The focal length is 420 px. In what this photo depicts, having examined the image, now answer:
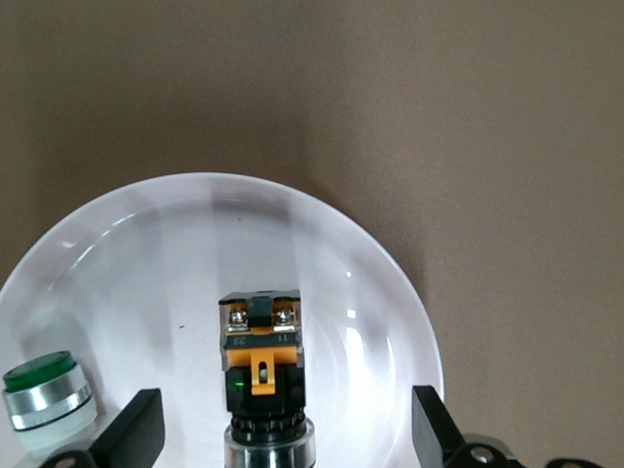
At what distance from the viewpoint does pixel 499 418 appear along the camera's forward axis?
190mm

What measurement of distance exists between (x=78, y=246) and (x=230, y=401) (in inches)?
3.34

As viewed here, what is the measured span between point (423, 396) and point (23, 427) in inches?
5.59

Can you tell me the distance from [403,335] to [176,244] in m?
0.100

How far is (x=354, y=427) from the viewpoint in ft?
0.596

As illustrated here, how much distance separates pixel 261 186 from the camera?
16.0 cm

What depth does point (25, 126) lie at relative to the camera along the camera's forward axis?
0.169m

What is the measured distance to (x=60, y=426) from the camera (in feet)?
0.510

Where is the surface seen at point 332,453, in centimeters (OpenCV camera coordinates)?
(0.9, 9.7, 18.3)

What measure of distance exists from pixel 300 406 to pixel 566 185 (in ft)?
0.471

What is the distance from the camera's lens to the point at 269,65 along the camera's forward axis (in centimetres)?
17.0

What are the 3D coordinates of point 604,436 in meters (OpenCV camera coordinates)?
(0.137, 0.095, 0.192)

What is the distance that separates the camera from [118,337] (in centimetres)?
17.6

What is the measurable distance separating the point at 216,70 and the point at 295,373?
0.121 metres

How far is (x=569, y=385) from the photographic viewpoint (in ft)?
0.620

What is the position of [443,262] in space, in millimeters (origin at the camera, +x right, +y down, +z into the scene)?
(57, 12, 181)

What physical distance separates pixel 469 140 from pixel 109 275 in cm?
15.9

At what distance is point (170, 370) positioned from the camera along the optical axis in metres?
0.179
